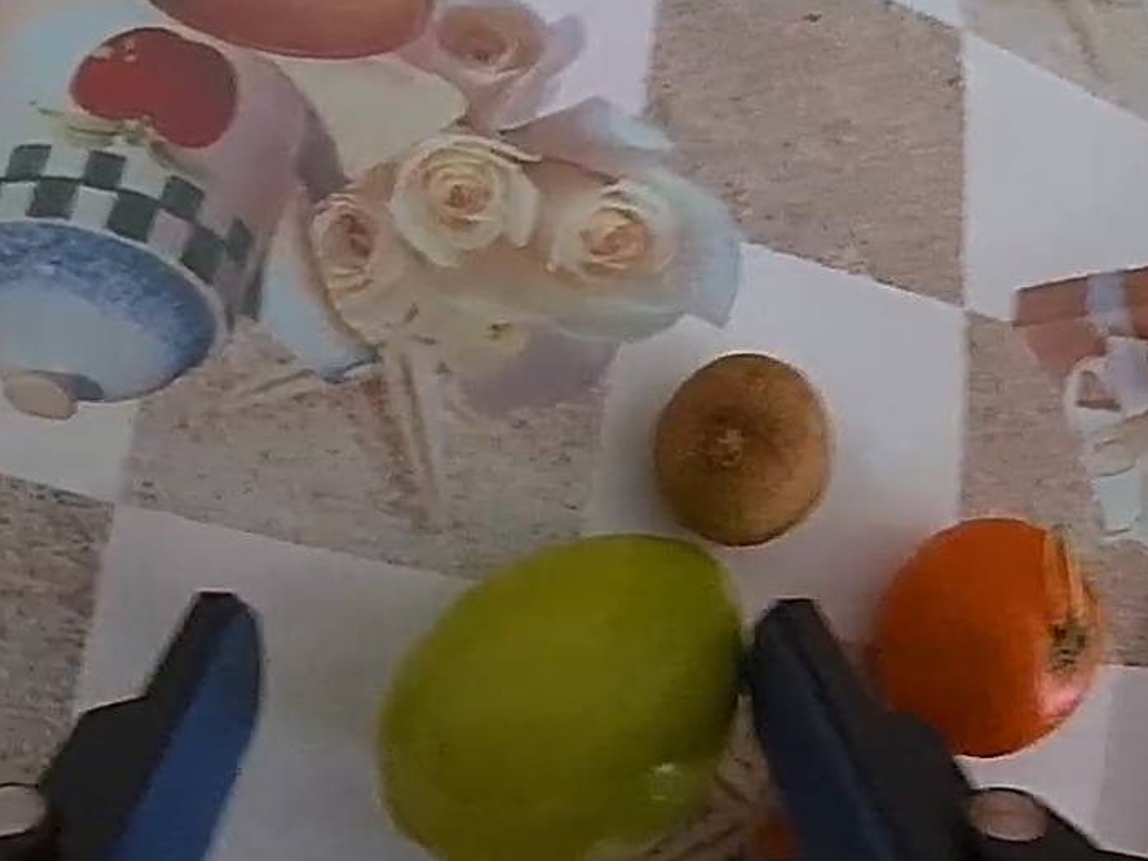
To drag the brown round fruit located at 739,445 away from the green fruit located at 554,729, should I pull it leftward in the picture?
No.

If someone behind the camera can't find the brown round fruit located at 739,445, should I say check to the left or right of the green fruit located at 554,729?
Right.

